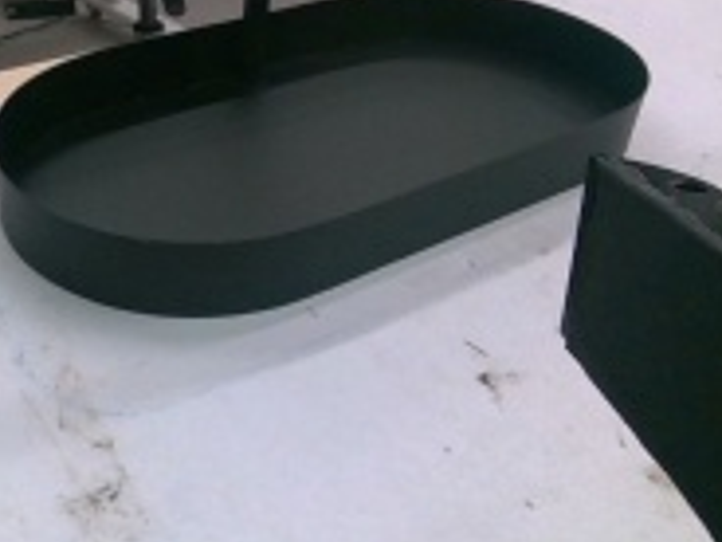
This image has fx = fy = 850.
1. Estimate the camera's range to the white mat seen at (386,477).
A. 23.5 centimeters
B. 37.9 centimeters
A
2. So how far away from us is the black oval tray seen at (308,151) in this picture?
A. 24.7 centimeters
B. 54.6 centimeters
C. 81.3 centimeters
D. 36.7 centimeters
D
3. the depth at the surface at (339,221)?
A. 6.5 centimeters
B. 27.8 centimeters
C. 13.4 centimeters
B
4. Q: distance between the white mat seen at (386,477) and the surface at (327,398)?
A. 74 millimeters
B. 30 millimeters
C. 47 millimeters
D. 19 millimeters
B
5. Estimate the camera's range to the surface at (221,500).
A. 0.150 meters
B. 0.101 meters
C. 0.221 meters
C
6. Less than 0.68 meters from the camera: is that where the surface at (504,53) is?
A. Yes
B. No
A
